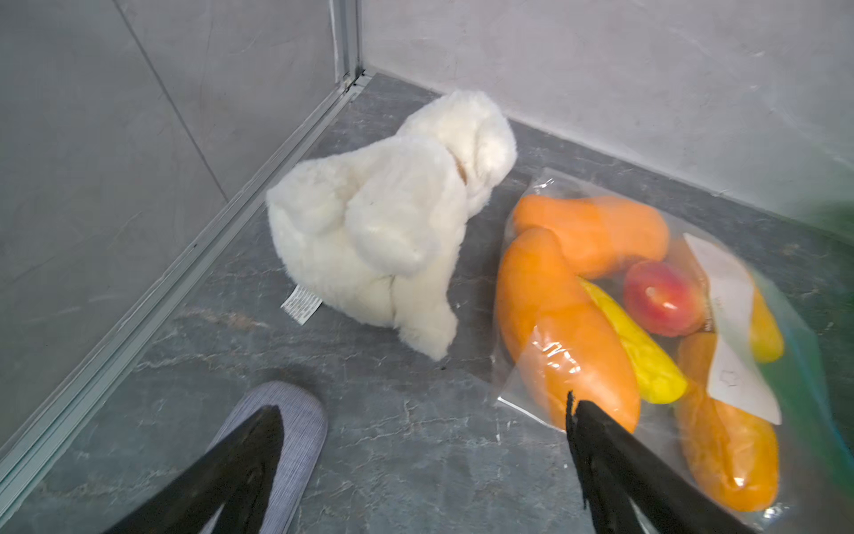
Operator: Is the white plush dog near (384,232) less than 4cm from where the fingers end?
Robot: no
